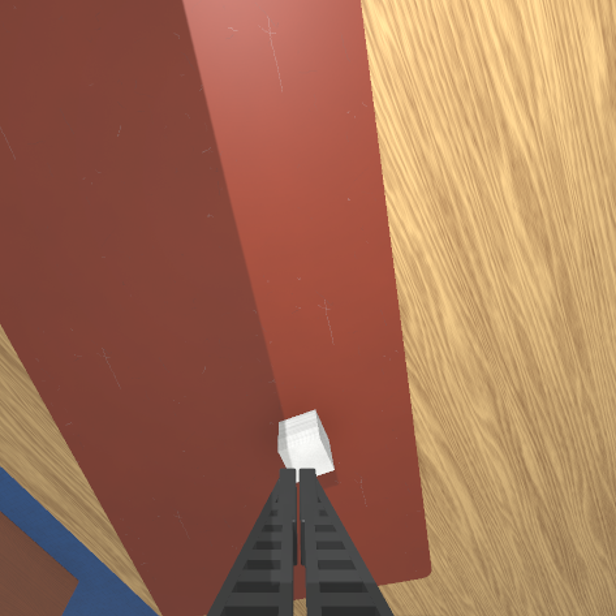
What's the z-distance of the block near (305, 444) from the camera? roughly 0.226m
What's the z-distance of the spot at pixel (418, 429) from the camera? roughly 0.268m
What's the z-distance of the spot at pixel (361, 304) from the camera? roughly 0.227m
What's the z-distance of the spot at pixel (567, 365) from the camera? roughly 0.257m
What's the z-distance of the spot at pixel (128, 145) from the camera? roughly 0.182m
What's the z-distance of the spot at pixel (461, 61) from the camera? roughly 0.184m
